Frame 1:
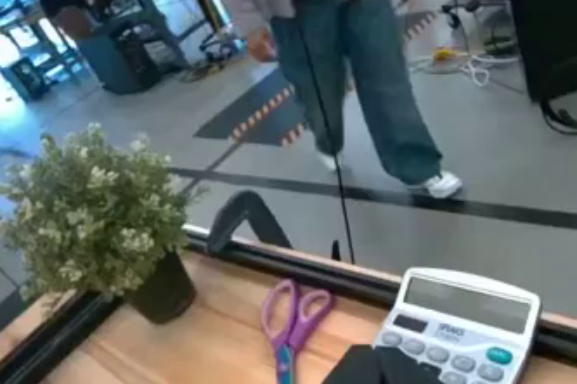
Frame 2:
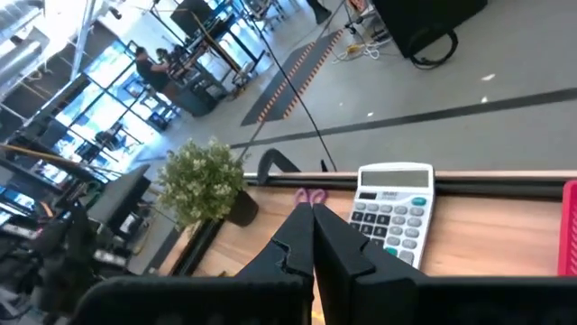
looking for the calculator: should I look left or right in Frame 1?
right
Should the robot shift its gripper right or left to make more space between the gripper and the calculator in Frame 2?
left
